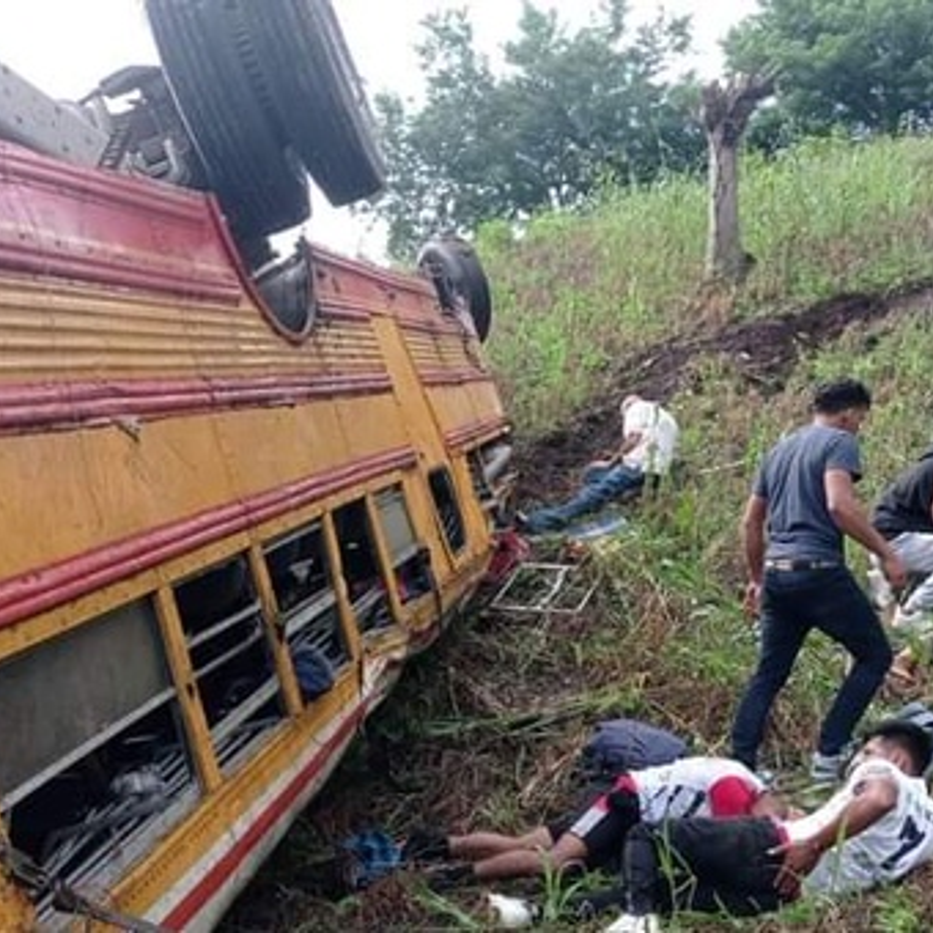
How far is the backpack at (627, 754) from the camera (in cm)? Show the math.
Edge pixels: (581, 774), (687, 739)
True size ≈ 37.9 cm
Size in pixels = √((687 − 581)² + (774 − 739)²) = 112 px
Focal length ≈ 1170 px
Depth = focal length × true size ÷ size in pixels = 1170 × 37.9 ÷ 112 = 395.9 cm
